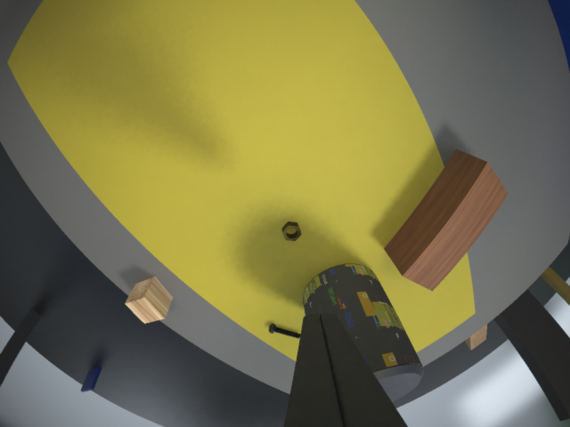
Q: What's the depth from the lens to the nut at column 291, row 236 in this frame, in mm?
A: Depth: 189 mm.
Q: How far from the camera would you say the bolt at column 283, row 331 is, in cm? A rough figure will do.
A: Looks like 24 cm.
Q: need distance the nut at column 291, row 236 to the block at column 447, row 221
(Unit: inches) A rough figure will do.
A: Looks like 5 in.
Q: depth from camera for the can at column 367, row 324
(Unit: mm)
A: The can at column 367, row 324 sits about 145 mm away.
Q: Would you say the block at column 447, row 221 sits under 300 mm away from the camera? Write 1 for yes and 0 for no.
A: 1
